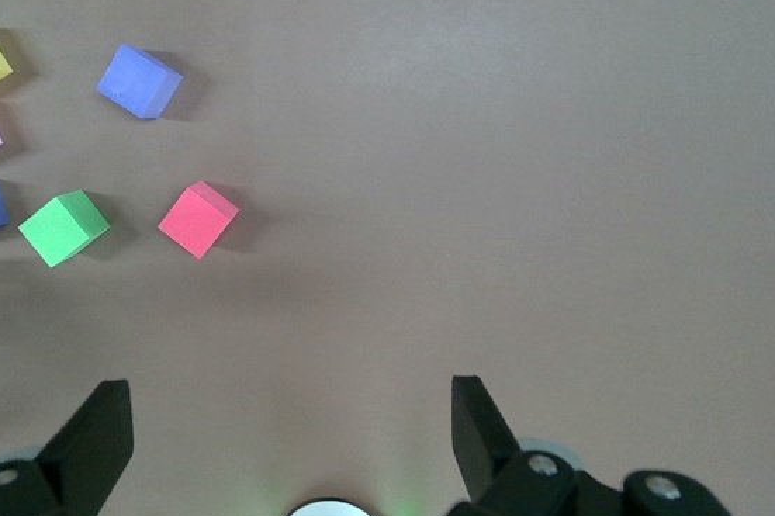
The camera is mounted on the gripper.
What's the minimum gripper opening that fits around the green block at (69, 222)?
81 millimeters
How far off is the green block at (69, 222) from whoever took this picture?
618 millimeters
